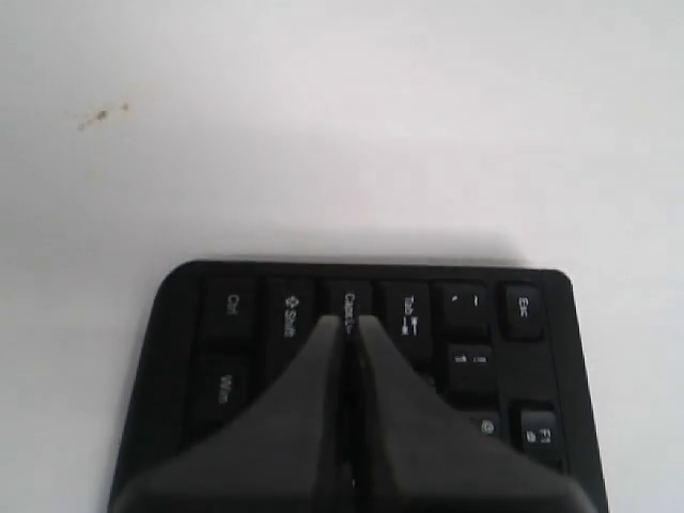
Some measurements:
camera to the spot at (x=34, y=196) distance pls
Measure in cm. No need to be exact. 19 cm or so.
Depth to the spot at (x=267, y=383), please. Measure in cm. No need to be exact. I'd say 16 cm.
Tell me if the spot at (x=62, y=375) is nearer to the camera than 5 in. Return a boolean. False
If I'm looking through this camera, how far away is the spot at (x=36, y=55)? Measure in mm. It's 217 mm away.
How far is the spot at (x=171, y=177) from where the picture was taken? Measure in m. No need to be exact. That's 0.20 m.
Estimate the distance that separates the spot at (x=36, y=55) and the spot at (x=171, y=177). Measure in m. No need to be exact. 0.08 m or so.
